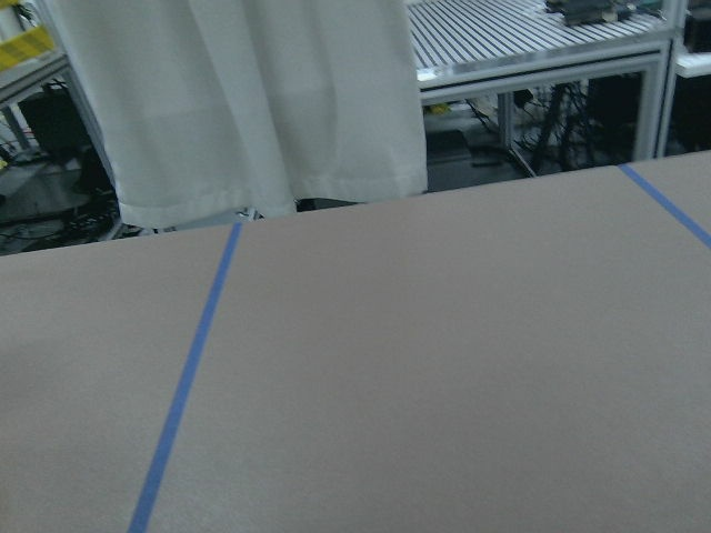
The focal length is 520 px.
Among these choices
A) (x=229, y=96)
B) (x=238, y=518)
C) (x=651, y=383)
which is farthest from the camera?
(x=229, y=96)

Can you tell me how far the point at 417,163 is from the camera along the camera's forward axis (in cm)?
107.5

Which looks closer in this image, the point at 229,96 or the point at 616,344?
the point at 616,344

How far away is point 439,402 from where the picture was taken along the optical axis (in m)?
0.318

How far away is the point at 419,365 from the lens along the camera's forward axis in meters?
0.346

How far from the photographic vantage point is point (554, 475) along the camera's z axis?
0.871 feet

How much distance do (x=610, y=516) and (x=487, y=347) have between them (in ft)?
0.424

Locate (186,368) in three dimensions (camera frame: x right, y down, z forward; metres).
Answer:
(-0.125, 0.073, 0.381)

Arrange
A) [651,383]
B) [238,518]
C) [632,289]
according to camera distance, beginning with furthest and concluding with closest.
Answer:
1. [632,289]
2. [651,383]
3. [238,518]

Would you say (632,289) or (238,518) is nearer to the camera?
(238,518)

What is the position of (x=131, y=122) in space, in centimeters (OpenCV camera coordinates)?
(-46.2, -30.2, 106.4)

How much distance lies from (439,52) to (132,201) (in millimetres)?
756

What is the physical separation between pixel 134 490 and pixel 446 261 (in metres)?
0.285

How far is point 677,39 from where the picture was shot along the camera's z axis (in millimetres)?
1003

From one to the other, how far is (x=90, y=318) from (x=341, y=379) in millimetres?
251

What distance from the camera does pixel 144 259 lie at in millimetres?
527

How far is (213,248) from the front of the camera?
52.5 centimetres

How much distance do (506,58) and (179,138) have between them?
699 mm

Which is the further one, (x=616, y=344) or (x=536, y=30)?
(x=536, y=30)

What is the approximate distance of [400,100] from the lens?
101.1 centimetres

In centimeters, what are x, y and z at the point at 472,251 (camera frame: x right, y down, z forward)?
(10.2, -1.5, 44.8)

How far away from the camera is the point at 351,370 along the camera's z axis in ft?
1.157

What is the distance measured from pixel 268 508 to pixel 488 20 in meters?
1.364
